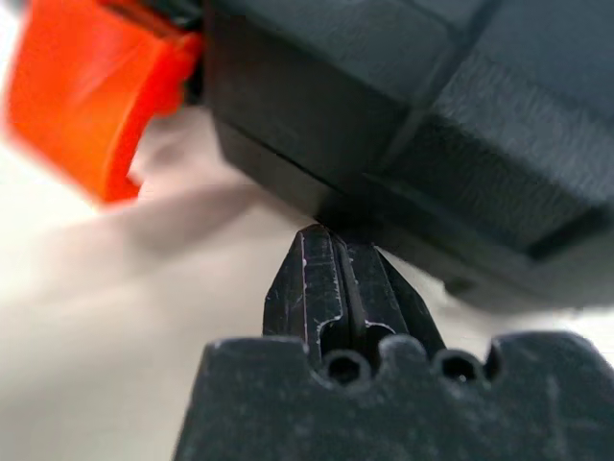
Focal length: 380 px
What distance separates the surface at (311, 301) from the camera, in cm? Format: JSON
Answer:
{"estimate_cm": 6.4}
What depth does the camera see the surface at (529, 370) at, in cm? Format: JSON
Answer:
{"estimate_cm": 4.9}
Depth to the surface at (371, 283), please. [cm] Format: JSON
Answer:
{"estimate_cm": 6.8}
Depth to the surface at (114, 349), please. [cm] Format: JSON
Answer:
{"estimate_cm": 9.3}
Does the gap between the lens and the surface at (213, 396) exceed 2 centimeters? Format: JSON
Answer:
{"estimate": true}
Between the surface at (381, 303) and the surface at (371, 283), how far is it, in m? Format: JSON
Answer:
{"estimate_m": 0.005}
